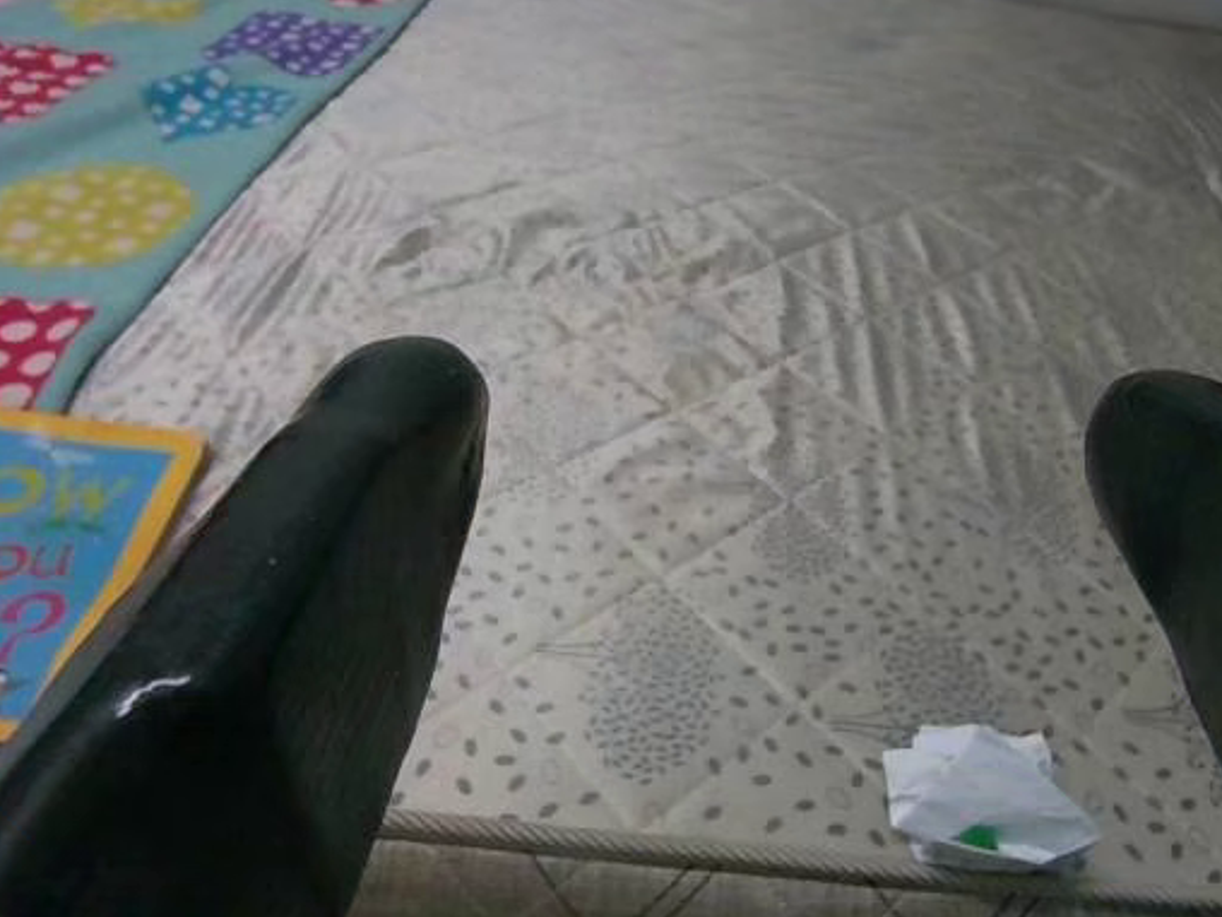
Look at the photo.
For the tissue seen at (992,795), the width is 8.2 cm.
